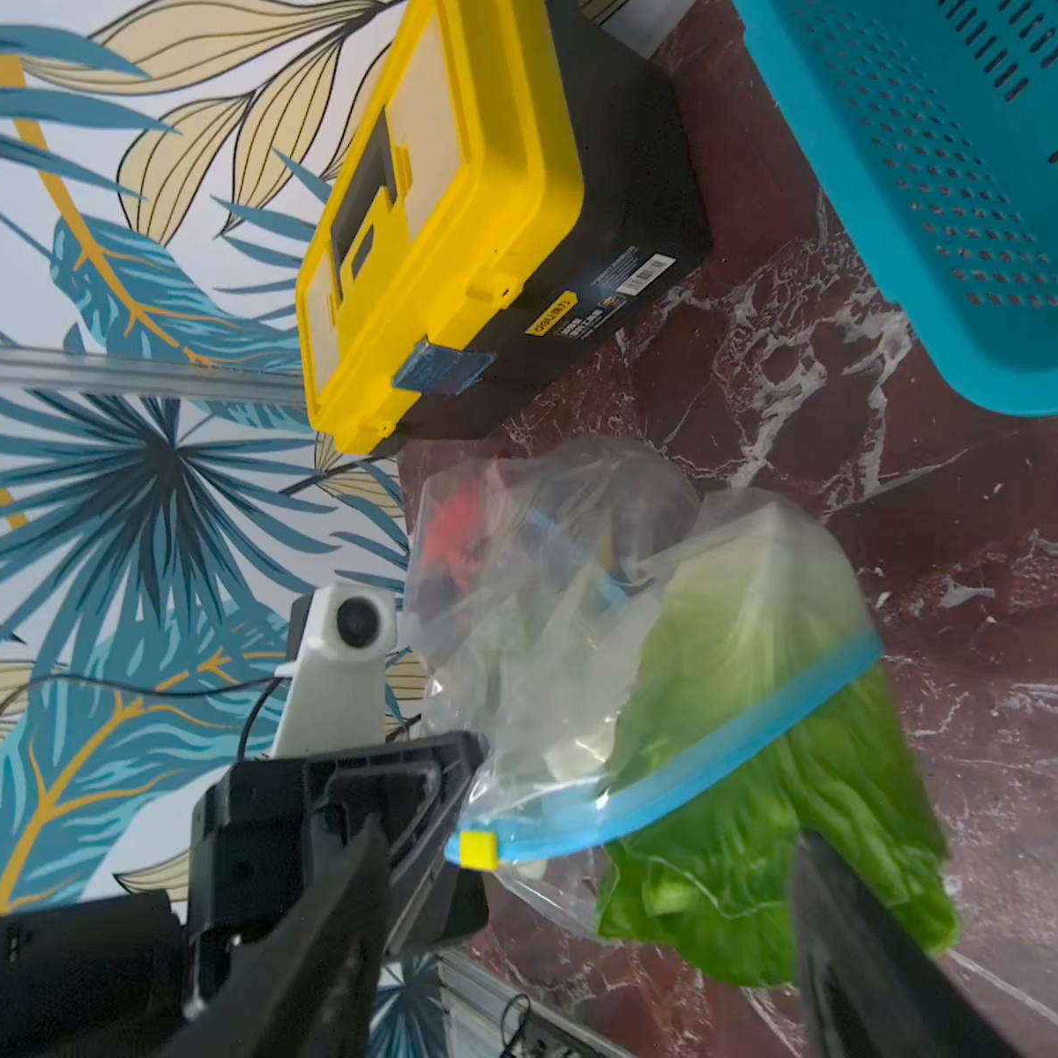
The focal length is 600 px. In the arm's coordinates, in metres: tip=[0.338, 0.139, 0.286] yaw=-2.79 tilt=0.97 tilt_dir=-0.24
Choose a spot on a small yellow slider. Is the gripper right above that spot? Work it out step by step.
Small yellow slider: at (480, 848)
Going straight down, the gripper lands at: (1055, 650)
Error right in the image ~ -0.086 m
Error up in the image ~ -0.040 m
Image right, in the arm's axes = (cos(yaw), sin(yaw)) = (cos(-2.79), sin(-2.79)) = (-0.939, -0.344)
Image up, in the arm's axes = (-sin(yaw), cos(yaw)) = (0.344, -0.939)
Move = error right * image right + error up * image up = -0.086 * (-0.939, -0.344) + (-0.040) * (0.344, -0.939) = (0.067, 0.067) m
Target = tip + move = (0.338, 0.139) + (0.067, 0.067) = (0.405, 0.206) m
Distance to move = sqrt(0.067**2 + 0.067**2) = 0.095 m
Lined up (within 0.02 m)? 0.095 >= 0.02, so no
